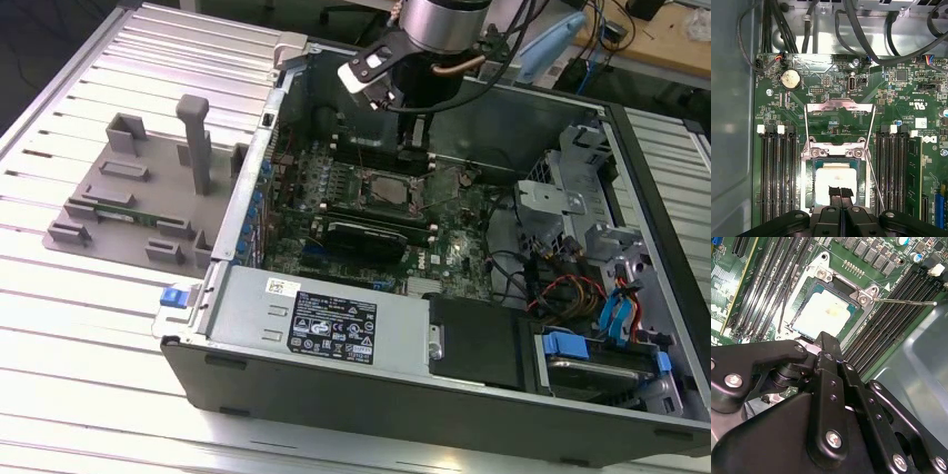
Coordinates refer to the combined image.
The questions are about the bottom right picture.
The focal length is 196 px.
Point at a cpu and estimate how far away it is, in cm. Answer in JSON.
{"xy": [821, 314], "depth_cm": 19.5}
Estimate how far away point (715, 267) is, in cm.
18.2
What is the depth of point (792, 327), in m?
0.205
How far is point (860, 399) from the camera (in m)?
0.097
